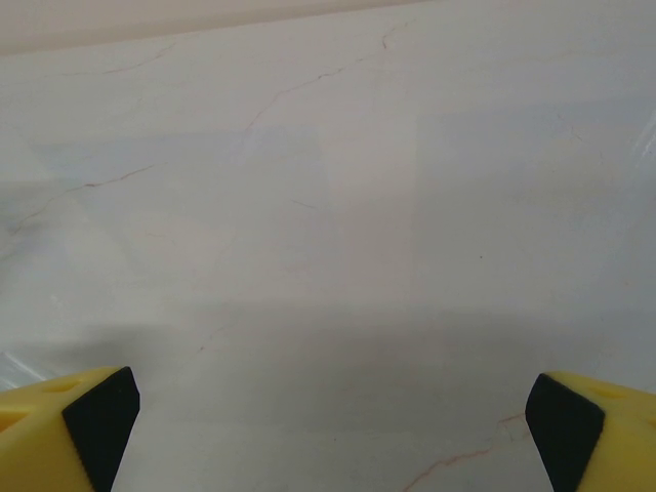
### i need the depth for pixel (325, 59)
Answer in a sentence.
It's 0.333 meters away.

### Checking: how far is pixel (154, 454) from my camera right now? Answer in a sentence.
I'd estimate 0.157 meters.

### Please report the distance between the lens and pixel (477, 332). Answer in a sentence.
It's 0.170 meters away.

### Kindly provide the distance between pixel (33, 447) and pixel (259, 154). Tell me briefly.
Best guess: 0.224 meters.

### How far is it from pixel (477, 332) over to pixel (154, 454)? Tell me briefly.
About 0.140 meters, straight-line.

